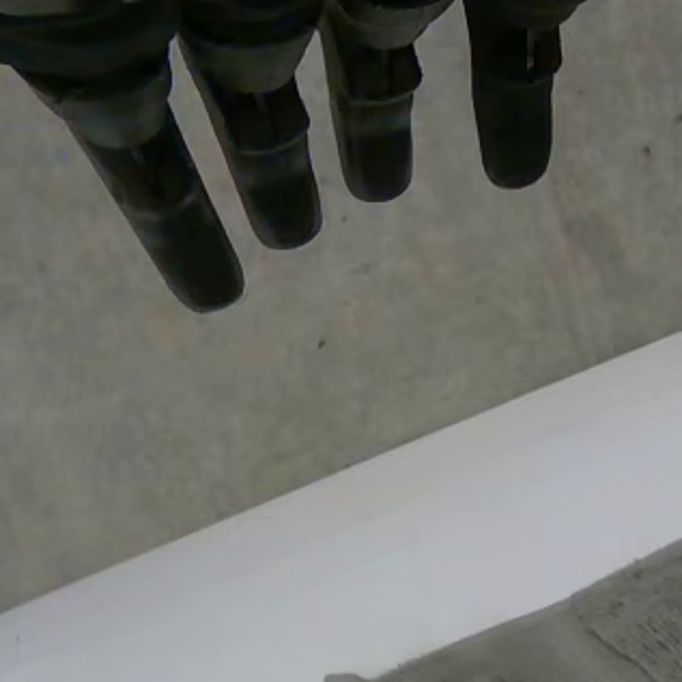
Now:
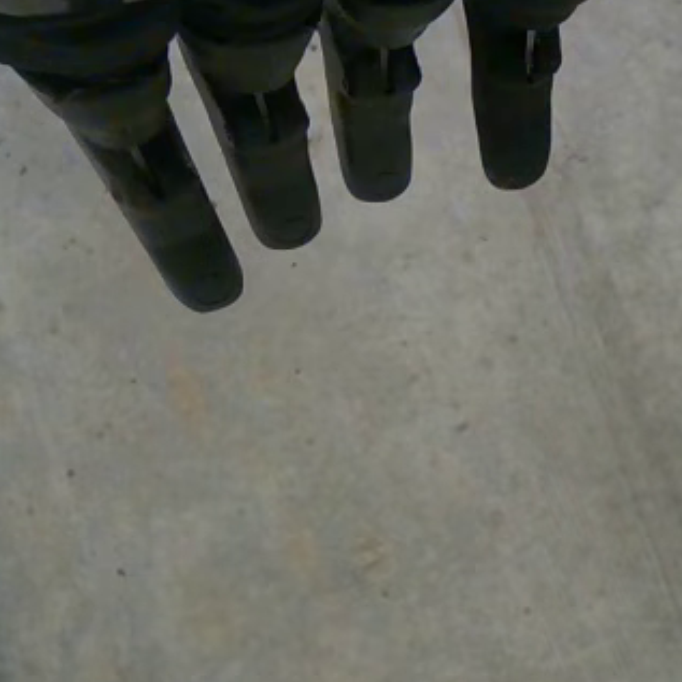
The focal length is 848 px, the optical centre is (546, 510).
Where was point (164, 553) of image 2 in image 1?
out of view
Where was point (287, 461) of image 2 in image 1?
out of view
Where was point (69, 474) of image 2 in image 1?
out of view
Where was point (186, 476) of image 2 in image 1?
out of view
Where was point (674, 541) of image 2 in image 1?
out of view
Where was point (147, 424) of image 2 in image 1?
out of view
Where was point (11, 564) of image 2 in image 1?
out of view
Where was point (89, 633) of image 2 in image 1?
out of view
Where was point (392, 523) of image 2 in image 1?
out of view
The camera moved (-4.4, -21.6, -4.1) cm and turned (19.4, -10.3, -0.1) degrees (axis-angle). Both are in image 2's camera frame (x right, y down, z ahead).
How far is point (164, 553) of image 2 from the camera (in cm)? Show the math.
Match in image 1: out of view, so can't triangulate
Depth by eye ≈ 70.9 cm
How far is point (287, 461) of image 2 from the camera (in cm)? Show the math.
Match in image 1: out of view, so can't triangulate
Depth by eye ≈ 72.5 cm
